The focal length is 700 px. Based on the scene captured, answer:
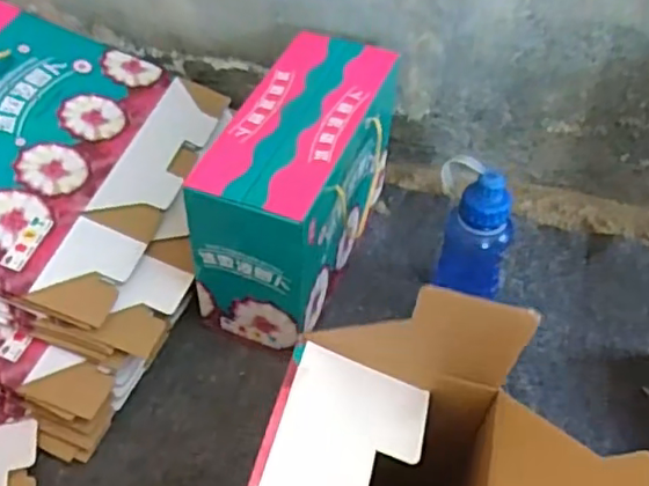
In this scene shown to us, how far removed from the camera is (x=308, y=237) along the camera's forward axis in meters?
0.76

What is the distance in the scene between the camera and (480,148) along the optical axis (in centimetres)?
105.4

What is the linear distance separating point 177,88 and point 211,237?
375 mm

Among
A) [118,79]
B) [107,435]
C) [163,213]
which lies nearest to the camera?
[107,435]

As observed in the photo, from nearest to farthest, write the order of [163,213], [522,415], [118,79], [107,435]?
[522,415], [107,435], [163,213], [118,79]

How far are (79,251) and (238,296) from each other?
203 mm

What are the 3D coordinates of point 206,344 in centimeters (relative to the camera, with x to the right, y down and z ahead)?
(-15.1, 13.0, 89.5)

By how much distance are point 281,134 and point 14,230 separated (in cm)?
34.5

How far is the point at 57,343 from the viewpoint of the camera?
817 mm

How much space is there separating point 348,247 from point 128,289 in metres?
0.30

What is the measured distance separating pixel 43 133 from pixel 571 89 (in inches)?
27.83

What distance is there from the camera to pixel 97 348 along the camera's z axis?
80.6cm

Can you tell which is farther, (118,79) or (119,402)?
(118,79)

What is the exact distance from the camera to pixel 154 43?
3.525ft

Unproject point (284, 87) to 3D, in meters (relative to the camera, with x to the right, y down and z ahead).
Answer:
(-0.049, -0.188, 0.849)

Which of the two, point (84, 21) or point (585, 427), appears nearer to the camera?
point (585, 427)

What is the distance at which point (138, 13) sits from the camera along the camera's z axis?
1037 millimetres

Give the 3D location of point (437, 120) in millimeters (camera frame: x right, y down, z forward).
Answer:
(165, -179, 1042)

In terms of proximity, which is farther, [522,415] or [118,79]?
[118,79]

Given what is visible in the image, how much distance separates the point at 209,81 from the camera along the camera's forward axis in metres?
1.09

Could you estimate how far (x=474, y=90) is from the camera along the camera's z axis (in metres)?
0.99

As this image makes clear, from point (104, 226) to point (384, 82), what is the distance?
1.292 ft

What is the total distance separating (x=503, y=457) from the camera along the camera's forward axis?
444 millimetres
